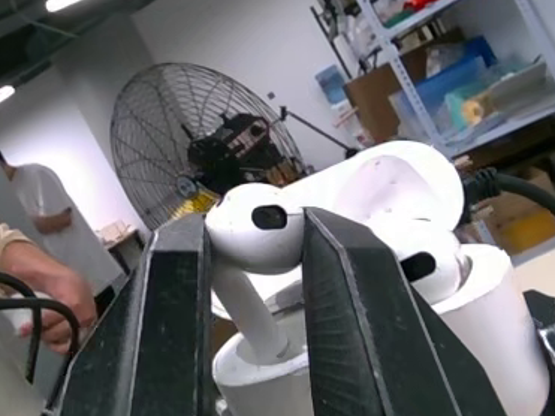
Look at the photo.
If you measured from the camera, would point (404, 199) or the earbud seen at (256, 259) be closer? The earbud seen at (256, 259), it seems.
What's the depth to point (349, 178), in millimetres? It's about 140 millimetres away.
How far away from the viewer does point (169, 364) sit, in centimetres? Depth: 6.2 centimetres.
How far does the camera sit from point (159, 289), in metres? The depth is 0.071 metres.
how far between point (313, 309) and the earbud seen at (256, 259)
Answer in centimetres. Just about 1.3 centimetres.
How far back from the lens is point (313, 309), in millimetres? 91 millimetres or so.
